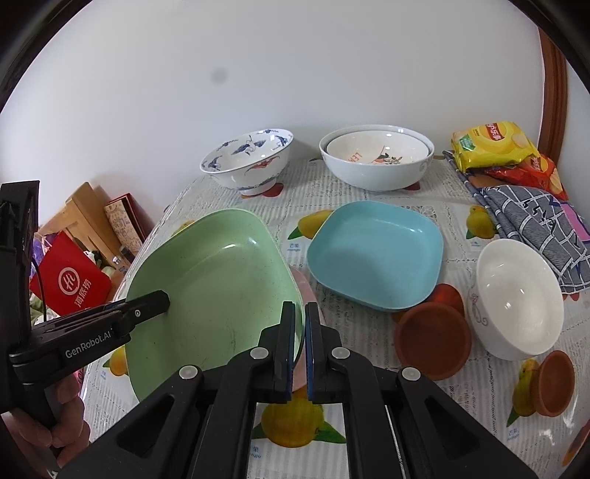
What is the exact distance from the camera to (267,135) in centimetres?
42.6

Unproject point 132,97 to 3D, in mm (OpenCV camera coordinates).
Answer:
(-439, -406, 369)

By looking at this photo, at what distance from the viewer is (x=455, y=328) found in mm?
157

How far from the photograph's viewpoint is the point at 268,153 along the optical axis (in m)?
0.443

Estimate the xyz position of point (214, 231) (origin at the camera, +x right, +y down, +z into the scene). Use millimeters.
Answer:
(-69, -16, 175)

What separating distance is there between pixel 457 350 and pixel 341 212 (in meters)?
0.208

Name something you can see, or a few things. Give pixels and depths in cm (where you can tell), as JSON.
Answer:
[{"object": "white bowl", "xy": [519, 297]}, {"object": "pink plate", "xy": [304, 291]}, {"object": "blue-patterned bowl", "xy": [250, 162]}, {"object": "blue plate", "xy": [375, 254], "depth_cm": 25.3}]

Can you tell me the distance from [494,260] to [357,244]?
0.533 ft

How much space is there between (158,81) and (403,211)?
59.6 centimetres

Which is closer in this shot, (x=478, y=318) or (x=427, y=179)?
(x=478, y=318)

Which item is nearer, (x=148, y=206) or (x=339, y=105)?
(x=339, y=105)

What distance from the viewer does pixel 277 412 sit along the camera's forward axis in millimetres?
163

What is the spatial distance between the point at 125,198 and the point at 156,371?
2.317ft

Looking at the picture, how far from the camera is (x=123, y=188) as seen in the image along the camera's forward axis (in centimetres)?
58.4

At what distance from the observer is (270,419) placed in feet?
0.522

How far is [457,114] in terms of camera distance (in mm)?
336

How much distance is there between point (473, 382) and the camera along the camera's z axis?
0.446 feet

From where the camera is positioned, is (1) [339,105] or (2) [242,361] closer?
(2) [242,361]
